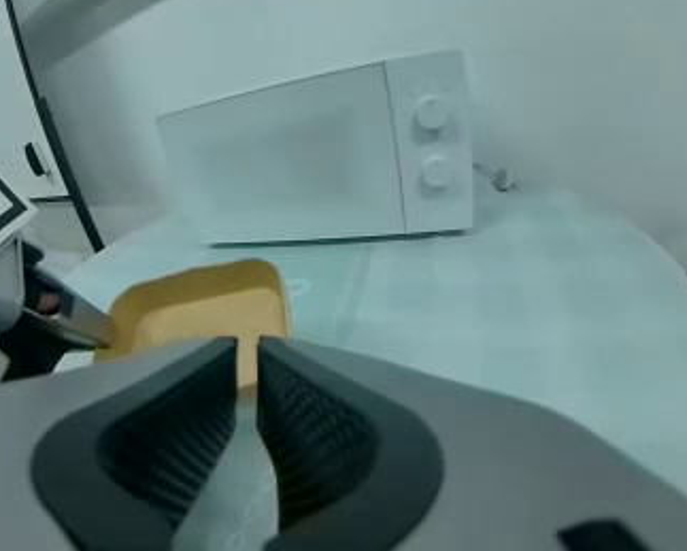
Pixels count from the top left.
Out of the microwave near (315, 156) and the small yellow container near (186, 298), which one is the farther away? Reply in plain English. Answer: Farther: the microwave
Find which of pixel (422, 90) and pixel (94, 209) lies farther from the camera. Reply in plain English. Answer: Pixel (94, 209) sits farther back.
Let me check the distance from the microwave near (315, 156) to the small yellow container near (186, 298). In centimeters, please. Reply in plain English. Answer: ~25.4cm
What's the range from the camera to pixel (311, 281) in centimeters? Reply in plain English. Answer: About 44.7cm from the camera.
